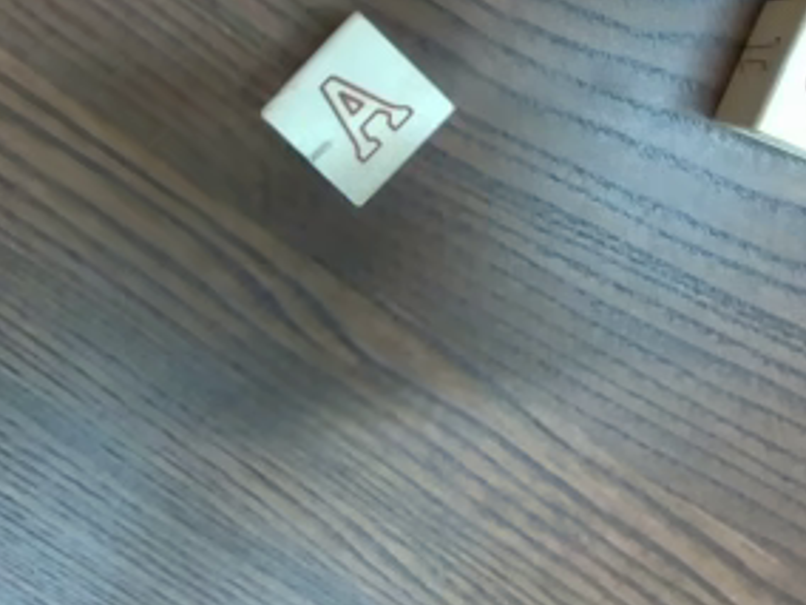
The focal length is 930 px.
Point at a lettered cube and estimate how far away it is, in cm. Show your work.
Pixel: (356, 112)
Edges: (307, 160), (408, 60)
Span in the image = sqrt((408 - 307)**2 + (160 - 60)**2) = 142 px
Physical span ~ 3.0 cm
Distance = focal length * physical span / span in the image = 930 * 3.0 / 142 = 19.6 cm
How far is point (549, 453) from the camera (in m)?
0.24
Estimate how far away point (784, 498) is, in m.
0.24
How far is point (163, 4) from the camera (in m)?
0.22
